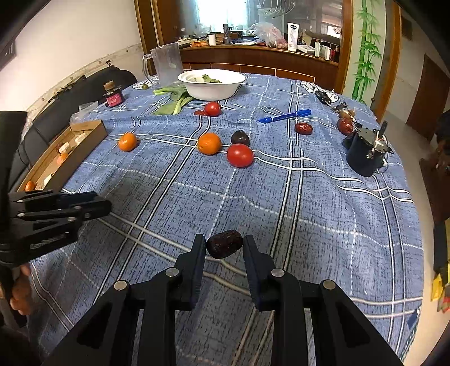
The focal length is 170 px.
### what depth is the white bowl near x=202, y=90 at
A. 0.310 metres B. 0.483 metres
A

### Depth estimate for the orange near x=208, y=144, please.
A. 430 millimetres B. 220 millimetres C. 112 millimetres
B

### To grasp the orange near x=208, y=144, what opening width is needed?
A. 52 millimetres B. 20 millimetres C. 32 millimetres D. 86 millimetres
C

